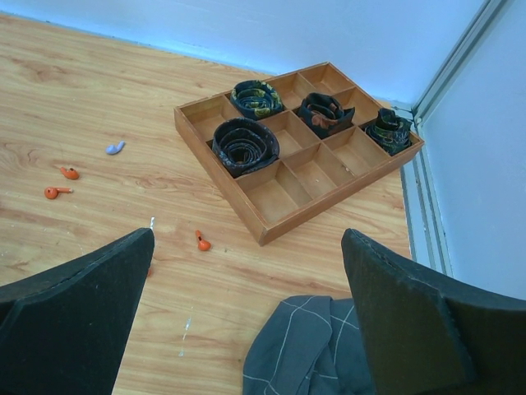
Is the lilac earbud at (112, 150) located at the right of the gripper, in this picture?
No

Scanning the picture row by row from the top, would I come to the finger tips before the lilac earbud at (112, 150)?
No

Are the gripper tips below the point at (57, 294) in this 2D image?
No

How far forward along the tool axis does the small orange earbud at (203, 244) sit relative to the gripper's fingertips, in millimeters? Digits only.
143

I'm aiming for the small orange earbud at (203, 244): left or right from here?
left

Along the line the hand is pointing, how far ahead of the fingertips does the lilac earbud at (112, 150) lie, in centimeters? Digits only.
29.2

